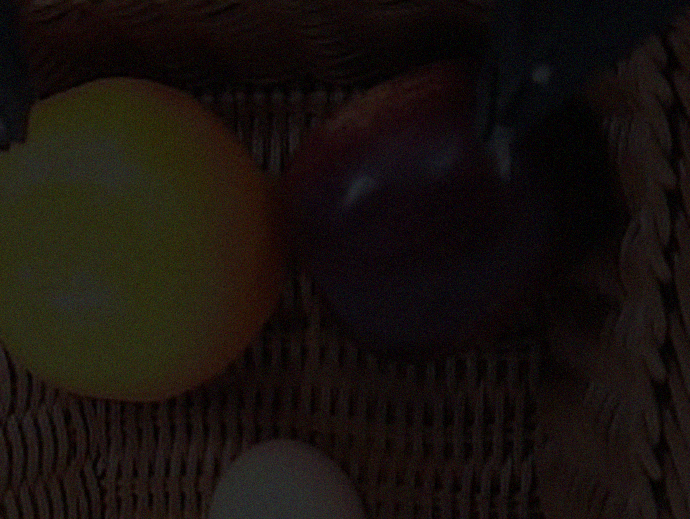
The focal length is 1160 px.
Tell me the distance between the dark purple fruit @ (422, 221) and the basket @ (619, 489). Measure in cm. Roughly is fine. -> 7 cm.
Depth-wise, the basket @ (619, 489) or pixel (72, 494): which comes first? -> The basket @ (619, 489).
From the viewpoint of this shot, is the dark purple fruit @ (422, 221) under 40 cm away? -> Yes.
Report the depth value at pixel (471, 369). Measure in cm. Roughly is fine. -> 31 cm.
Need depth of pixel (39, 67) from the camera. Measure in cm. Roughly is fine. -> 30 cm.
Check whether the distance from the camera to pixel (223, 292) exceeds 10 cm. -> Yes.
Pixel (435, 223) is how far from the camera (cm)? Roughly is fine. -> 24 cm.
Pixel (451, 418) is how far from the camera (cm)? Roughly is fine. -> 31 cm.
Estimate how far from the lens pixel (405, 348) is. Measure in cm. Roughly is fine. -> 25 cm.
